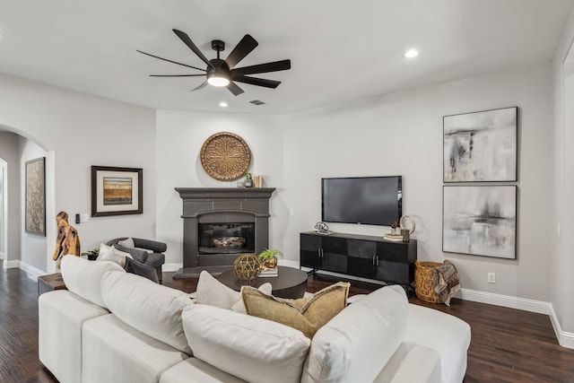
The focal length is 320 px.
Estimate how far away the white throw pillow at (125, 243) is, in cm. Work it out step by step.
Endpoints: (117, 243), (134, 243)
True span ≈ 23.5 cm
Span in the image = 134 - 117 = 17 px
Distance = focal length · true span / span in the image = 320 · 23.5 / 17 = 442.4 cm
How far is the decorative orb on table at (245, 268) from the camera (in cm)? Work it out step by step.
Endpoints: (247, 253), (247, 281)
True span ≈ 28.9 cm
Span in the image = 281 - 253 = 28 px
Distance = focal length · true span / span in the image = 320 · 28.9 / 28 = 330.3 cm
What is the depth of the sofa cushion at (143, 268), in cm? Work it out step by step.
Endpoints: (124, 263), (158, 276)
True span ≈ 30.0 cm
Span in the image = √((158 - 124)² + (276 - 263)²) = 36 px
Distance = focal length · true span / span in the image = 320 · 30.0 / 36 = 266.7 cm
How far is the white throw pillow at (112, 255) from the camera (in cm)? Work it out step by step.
Endpoints: (99, 249), (132, 258)
True span ≈ 29.4 cm
Span in the image = √((132 - 99)² + (258 - 249)²) = 34 px
Distance = focal length · true span / span in the image = 320 · 29.4 / 34 = 276.7 cm
